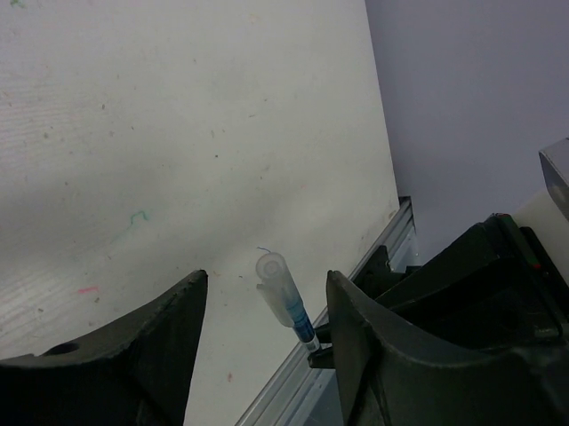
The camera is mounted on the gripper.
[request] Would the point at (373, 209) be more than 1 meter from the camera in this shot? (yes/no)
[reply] No.
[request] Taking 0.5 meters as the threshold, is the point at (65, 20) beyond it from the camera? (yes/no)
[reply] No.
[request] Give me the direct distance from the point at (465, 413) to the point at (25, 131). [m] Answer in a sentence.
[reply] I'd say 0.251 meters.
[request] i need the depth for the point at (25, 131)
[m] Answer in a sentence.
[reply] It's roughly 0.203 meters from the lens.
